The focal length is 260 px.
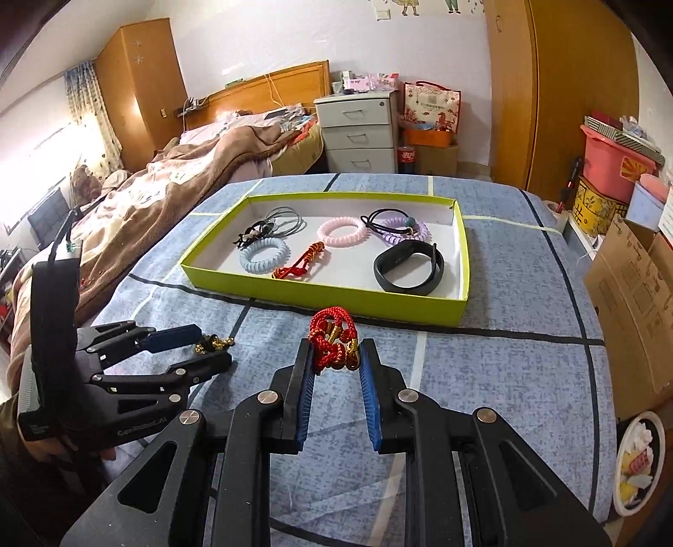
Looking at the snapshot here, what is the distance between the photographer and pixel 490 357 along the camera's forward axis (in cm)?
15.7

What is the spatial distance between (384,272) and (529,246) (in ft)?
0.579

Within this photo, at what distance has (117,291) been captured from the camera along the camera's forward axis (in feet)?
0.923

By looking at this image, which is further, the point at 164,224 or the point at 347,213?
the point at 164,224

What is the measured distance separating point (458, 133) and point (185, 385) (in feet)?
6.065

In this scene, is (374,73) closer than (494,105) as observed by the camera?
No

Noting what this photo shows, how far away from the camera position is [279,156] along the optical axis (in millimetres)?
1021

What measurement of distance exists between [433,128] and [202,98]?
74.93 inches

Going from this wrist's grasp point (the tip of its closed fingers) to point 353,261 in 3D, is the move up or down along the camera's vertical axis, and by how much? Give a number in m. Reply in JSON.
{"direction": "up", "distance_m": 0.057}

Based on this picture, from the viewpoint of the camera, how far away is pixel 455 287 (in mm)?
209

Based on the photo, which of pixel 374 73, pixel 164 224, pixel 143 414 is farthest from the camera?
pixel 374 73

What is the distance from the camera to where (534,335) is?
0.519 feet

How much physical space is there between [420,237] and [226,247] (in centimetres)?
23.1

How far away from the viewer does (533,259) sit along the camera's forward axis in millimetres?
213

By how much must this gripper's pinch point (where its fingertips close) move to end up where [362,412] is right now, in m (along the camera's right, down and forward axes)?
(0.016, 0.046, 0.021)

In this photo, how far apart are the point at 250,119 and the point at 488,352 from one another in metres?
1.810

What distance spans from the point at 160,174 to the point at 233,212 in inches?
46.93

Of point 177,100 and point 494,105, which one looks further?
point 177,100

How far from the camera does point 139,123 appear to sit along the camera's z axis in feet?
4.571

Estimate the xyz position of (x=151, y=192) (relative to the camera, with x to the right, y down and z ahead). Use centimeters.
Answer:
(-82.3, -40.2, 89.4)

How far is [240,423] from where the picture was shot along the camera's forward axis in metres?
0.063

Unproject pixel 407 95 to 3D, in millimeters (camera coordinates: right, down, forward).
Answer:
(425, -1101, 1186)

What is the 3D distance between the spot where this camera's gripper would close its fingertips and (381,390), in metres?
0.051

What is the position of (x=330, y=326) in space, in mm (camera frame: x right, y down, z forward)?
(-2, 21, 121)

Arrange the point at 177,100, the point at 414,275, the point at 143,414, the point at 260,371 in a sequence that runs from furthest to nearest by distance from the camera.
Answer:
the point at 177,100
the point at 414,275
the point at 260,371
the point at 143,414

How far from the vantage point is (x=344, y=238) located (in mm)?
267

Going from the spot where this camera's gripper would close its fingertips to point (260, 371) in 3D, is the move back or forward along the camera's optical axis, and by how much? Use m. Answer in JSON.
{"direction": "forward", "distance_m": 0.051}
